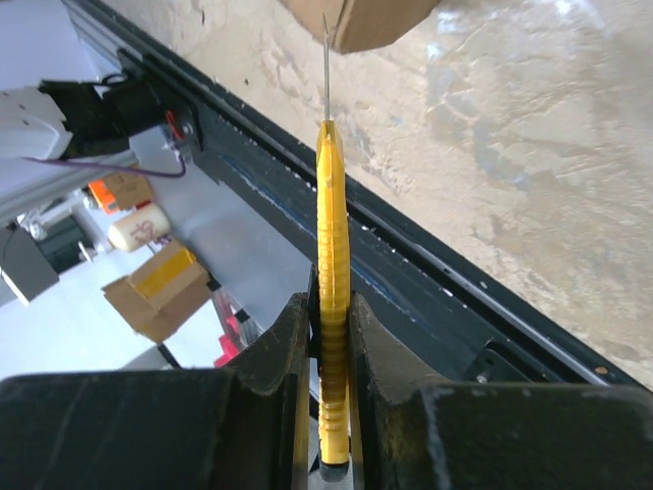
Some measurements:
Which is nearer in depth, the point at (306, 180) or the point at (101, 71)? Tell me briefly.
Answer:
The point at (306, 180) is the nearer one.
The point at (233, 82) is how far from the camera? Tell me briefly.
Answer:
Maybe 0.39 m.
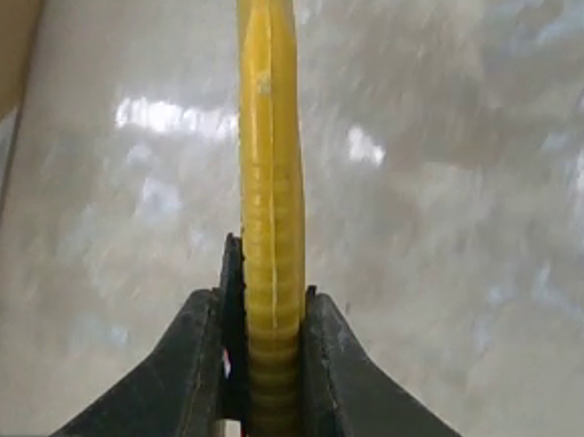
The point at (243, 304) is how far from the camera? Tell me briefly.
Answer:
Maybe 0.13 m.
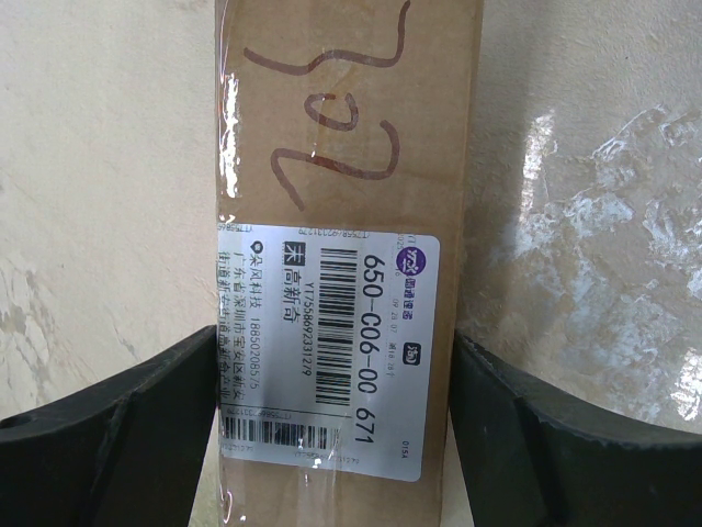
The point at (58, 278) is how far from the camera? Tell me briefly.
Answer:
Maybe 0.33 m.
